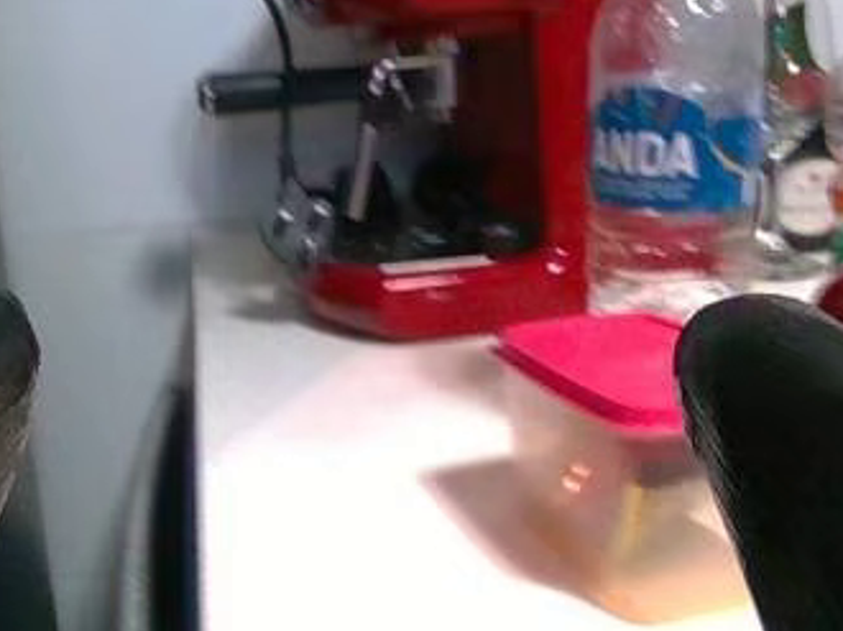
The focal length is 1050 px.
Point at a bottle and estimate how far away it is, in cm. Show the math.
Pixel: (678, 57)
Opposite edges: (590, 103), (761, 105)
Size in the image = √((761 - 590)² + (105 - 103)²) = 171 px
Physical size ≈ 6.0 cm
Distance from the camera = focal length × physical size / size in the image = 1050 × 6.0 / 171 = 36.8 cm
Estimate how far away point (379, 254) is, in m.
0.614
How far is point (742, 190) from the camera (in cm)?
37.8
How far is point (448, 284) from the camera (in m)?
0.590
